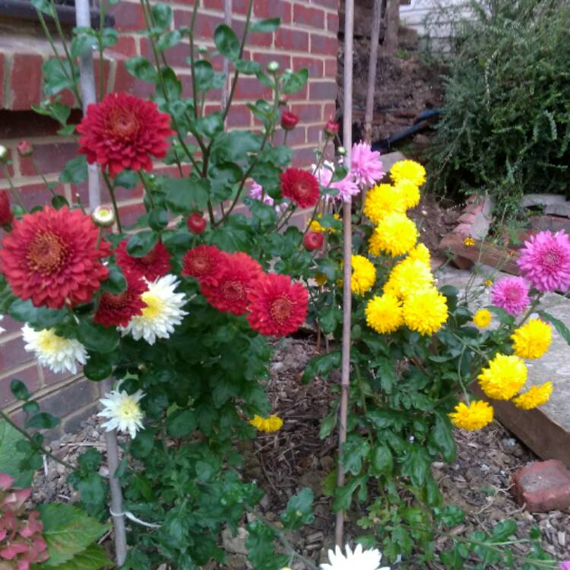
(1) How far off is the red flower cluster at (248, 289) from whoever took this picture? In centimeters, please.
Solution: 98.1 cm
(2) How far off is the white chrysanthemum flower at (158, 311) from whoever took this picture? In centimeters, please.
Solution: 99.8 cm
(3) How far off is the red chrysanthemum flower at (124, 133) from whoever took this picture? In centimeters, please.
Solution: 89.3 cm
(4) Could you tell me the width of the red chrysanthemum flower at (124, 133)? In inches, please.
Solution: 3.8 in
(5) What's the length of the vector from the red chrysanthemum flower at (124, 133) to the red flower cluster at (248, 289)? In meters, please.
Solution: 0.220 m
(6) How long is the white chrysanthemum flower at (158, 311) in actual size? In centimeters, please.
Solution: 8.2 cm
